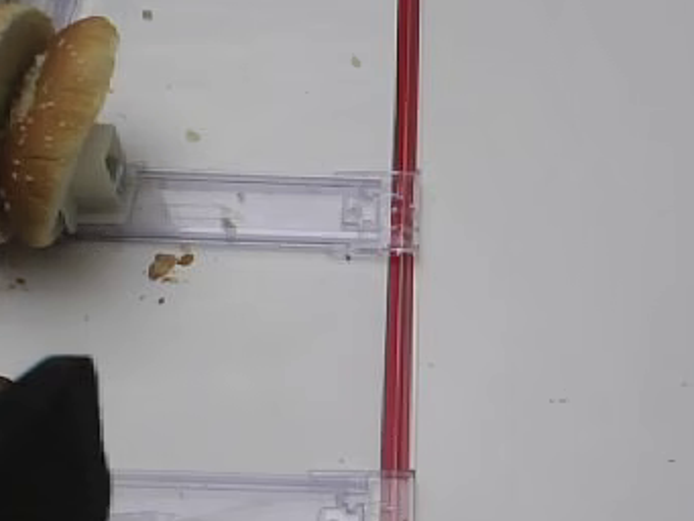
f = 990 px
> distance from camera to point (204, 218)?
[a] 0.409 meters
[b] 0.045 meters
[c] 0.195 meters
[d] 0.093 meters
[a]
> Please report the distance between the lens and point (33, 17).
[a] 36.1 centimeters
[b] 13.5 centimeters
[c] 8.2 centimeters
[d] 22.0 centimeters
[a]
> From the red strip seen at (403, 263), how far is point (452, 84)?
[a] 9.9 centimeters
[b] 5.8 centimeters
[a]
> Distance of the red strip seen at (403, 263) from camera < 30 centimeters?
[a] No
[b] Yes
[a]
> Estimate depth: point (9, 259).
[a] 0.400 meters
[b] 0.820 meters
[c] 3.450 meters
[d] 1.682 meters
[a]
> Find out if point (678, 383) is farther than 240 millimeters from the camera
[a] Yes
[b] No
[a]
